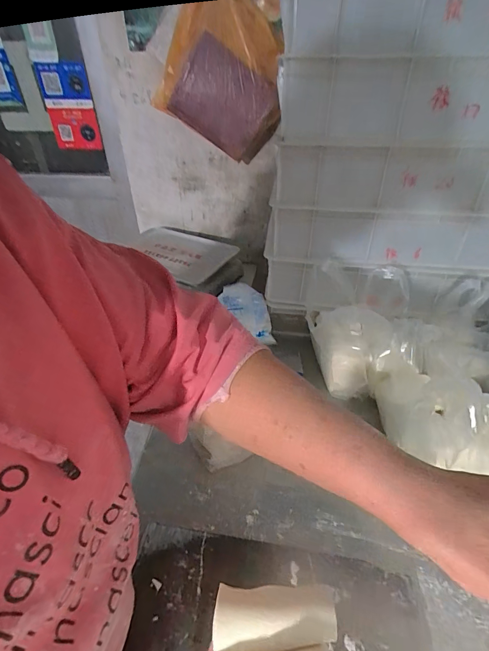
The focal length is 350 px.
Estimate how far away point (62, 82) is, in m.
1.026
